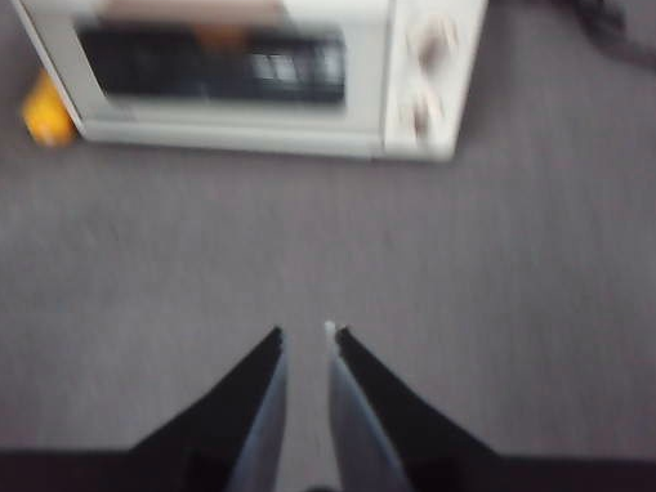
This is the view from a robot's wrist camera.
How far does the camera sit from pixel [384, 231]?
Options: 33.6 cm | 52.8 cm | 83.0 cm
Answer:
52.8 cm
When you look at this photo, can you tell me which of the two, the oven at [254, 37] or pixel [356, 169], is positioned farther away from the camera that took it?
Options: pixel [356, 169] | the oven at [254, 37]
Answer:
pixel [356, 169]
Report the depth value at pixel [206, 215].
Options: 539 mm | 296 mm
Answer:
539 mm
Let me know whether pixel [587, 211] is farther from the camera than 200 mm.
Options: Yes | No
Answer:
Yes
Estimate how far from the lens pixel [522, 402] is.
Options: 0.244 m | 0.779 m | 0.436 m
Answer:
0.436 m
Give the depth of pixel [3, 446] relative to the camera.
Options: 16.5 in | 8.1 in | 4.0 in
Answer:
16.5 in
